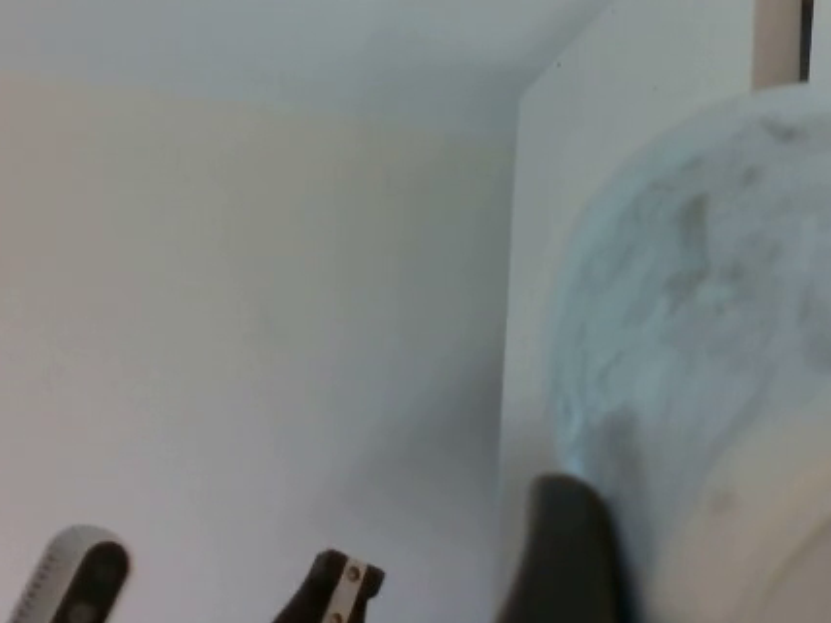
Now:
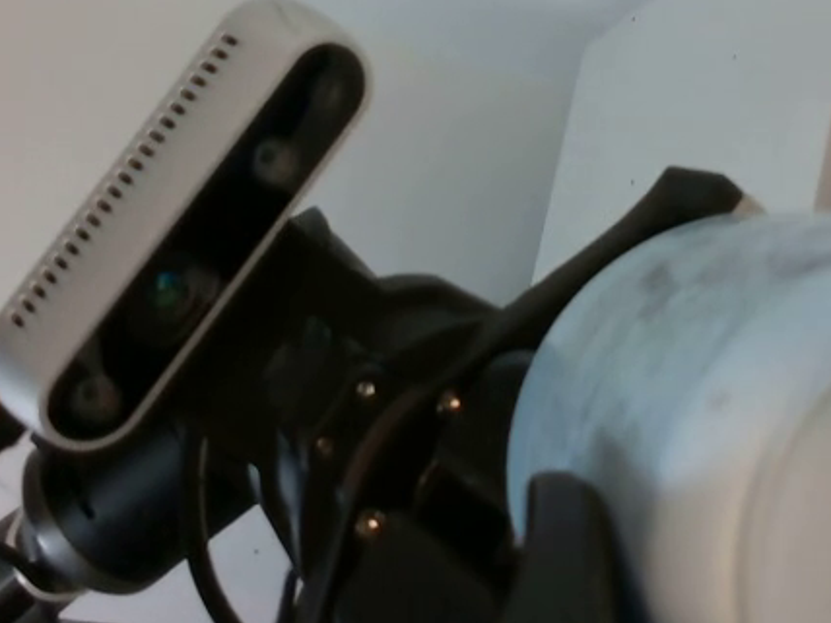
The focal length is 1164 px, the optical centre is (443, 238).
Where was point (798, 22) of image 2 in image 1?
[706, 47]
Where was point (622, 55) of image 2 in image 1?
[555, 98]
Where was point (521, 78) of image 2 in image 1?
[466, 132]
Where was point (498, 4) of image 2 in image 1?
[429, 67]
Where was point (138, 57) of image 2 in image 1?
[91, 172]
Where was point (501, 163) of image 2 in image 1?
[460, 217]
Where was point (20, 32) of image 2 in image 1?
out of view
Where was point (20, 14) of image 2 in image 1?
out of view
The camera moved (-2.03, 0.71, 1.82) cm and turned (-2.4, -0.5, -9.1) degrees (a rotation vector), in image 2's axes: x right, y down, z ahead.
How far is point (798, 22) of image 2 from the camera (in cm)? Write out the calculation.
Same point in image 1: (706, 47)
Lens distortion: small
Without the rotation = (706, 47) rotated by (2.4, 0.5, 9.1) degrees = (750, 42)
Shift in x = 750 - 798 = -48 px
Pixels from centre = 750 - 443 = 307 px
Depth = (focal length · move right - pixels from centre · move ahead) / shift = (1164 · (-2.03) - 307 · 1.82) / (-48) = (-2362.92 - 558.74) / (-48) = -2921.66 / (-48) = 60.9 cm
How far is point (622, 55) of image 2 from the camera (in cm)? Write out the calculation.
Same point in image 1: (555, 98)
Lens distortion: small
Without the rotation = (555, 98) rotated by (2.4, 0.5, 9.1) degrees = (591, 69)
Shift in x = 591 - 622 = -31 px
Pixels from centre = 591 - 443 = 148 px
Depth = (focal length · move right - pixels from centre · move ahead) / shift = (1164 · (-2.03) - 148 · 1.82) / (-31) = (-2362.92 - 269.36) / (-31) = -2632.28 / (-31) = 84.9 cm
